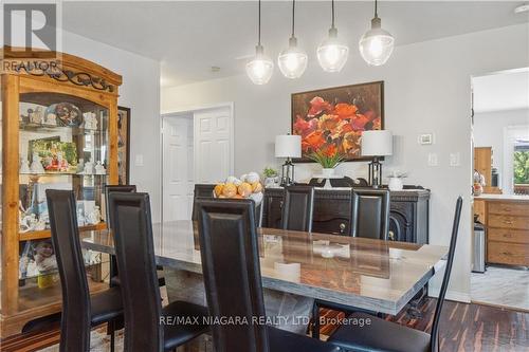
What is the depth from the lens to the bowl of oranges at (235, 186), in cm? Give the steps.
Opposite edges: (213, 187), (263, 196)
True size parallel to the image plane ≈ 30.0 cm
Size in pixels = sqrt((263 - 213)^2 + (196 - 187)^2) = 51 px
Focal length ≈ 350 px
Depth = focal length * true size / size in pixels = 350 * 30.0 / 51 = 205.9 cm
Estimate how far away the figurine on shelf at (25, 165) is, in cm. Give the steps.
Opposite edges: (24, 157), (24, 173)
True size parallel to the image plane ≈ 12.6 cm
Size in pixels = 173 - 157 = 16 px
Depth = focal length * true size / size in pixels = 350 * 12.6 / 16 = 275.6 cm
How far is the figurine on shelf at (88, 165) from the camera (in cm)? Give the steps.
Opposite edges: (89, 158), (89, 174)
True size parallel to the image plane ≈ 14.9 cm
Size in pixels = 174 - 158 = 16 px
Depth = focal length * true size / size in pixels = 350 * 14.9 / 16 = 325.9 cm
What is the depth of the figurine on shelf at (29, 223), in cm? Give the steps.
Opposite edges: (25, 213), (25, 231)
True size parallel to the image plane ≈ 14.0 cm
Size in pixels = 231 - 213 = 18 px
Depth = focal length * true size / size in pixels = 350 * 14.0 / 18 = 272.2 cm
